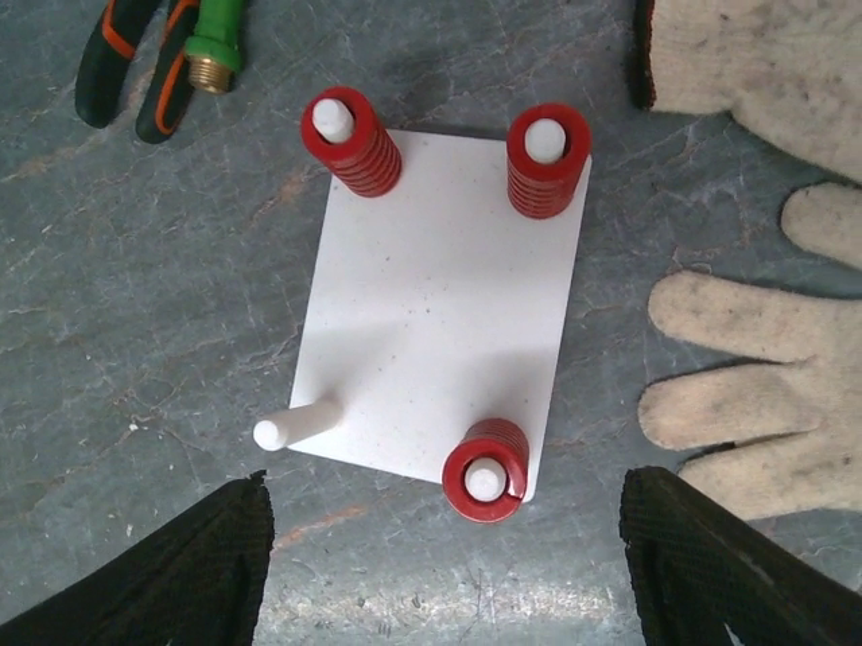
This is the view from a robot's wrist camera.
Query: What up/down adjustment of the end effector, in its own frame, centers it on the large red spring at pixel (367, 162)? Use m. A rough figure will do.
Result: Up: 0.03m
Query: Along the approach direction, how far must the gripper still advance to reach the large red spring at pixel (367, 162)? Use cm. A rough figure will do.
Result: Roughly 15cm
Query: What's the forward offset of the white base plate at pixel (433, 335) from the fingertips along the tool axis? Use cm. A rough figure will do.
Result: Roughly 14cm
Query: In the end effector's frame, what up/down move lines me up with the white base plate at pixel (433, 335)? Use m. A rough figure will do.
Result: Down: 0.04m
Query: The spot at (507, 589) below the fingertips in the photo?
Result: Yes
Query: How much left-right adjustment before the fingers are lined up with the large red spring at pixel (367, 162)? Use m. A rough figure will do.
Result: Left: 0.03m
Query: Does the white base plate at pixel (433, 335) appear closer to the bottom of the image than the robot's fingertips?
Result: No
